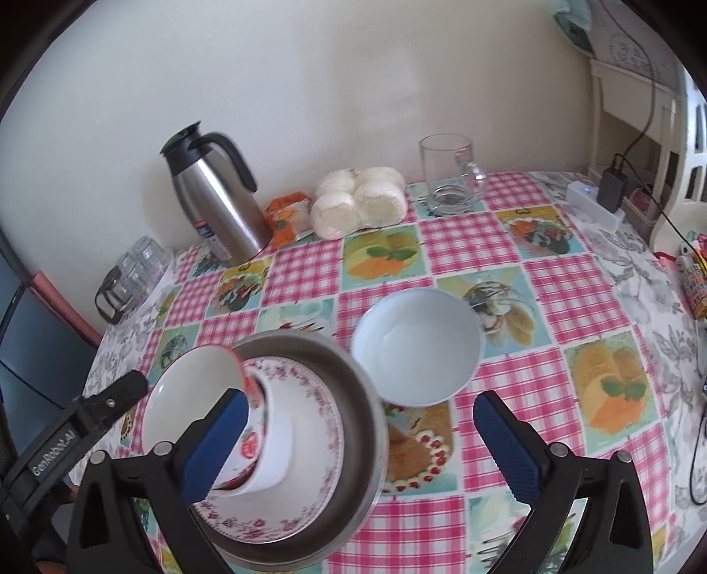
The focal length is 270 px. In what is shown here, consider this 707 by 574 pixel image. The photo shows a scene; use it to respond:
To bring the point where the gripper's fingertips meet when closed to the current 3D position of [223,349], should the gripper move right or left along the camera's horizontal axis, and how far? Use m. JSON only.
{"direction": "left", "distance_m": 0.099}

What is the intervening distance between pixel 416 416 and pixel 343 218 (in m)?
0.29

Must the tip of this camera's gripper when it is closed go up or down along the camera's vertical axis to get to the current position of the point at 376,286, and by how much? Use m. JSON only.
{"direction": "up", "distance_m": 0.068}

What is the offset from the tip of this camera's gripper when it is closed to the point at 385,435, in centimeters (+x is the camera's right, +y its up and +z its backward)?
(1.8, -5.3, -5.2)

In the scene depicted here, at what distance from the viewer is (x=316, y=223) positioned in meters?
0.40

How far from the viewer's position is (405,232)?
392 mm

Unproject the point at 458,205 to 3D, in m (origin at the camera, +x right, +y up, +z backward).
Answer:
(0.156, 0.164, -0.381)

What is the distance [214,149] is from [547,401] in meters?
0.57

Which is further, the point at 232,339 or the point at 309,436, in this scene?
the point at 232,339

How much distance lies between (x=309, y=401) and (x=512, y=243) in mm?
323

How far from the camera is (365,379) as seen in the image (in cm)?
21.4

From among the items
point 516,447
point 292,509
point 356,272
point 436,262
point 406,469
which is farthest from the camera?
point 356,272

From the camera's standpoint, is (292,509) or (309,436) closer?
(292,509)

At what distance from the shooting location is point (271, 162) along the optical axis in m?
0.48

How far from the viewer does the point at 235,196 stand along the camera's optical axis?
0.40 m

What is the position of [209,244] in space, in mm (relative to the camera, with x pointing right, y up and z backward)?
(-276, 124, -437)

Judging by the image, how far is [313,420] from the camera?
0.738 ft

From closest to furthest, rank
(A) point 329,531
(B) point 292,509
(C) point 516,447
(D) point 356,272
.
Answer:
(C) point 516,447
(A) point 329,531
(B) point 292,509
(D) point 356,272

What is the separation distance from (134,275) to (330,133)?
1.801 ft

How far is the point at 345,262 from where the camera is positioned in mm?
385

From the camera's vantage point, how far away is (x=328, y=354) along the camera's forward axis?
243mm

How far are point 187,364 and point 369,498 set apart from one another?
172 millimetres

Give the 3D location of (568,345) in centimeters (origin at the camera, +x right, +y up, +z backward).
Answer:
(22.3, -3.6, -22.4)

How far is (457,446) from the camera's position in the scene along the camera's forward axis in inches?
8.26

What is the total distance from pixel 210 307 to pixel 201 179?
0.22 metres

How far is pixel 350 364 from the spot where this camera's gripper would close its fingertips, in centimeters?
9.8

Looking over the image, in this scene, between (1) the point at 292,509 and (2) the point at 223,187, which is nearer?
(1) the point at 292,509
